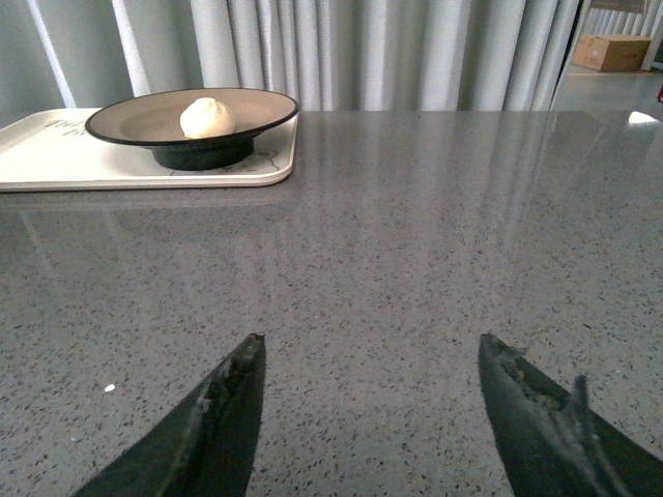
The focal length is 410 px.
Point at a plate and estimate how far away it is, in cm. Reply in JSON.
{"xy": [141, 121], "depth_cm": 47.8}
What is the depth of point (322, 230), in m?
0.337
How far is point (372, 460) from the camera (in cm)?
17.2
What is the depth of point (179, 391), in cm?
20.1
